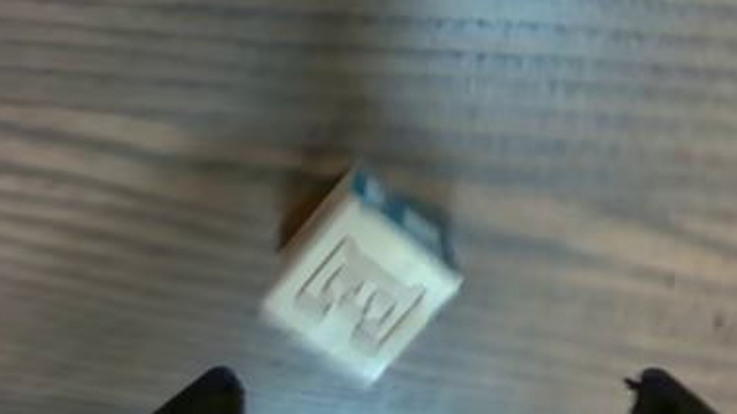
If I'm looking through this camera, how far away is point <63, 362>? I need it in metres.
0.167 m.
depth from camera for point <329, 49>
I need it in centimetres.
Estimated at 14.7 cm.
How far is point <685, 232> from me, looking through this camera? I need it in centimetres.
Approximately 15.6 cm.
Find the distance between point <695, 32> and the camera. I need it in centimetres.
The camera is 14.3 cm from point <695, 32>.
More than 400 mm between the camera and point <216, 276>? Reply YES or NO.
NO.
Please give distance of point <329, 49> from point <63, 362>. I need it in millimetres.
Just about 103 mm.
